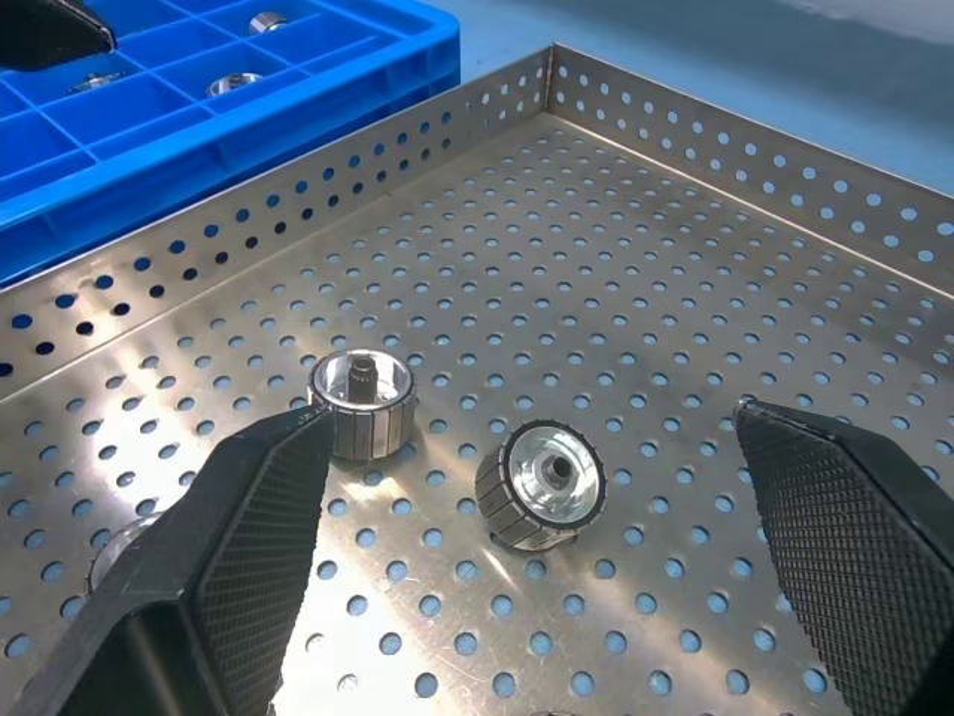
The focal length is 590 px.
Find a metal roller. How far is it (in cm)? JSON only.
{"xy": [541, 481], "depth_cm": 19.0}
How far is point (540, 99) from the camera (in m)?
0.395
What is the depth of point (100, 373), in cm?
25.3
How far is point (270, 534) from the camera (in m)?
0.073
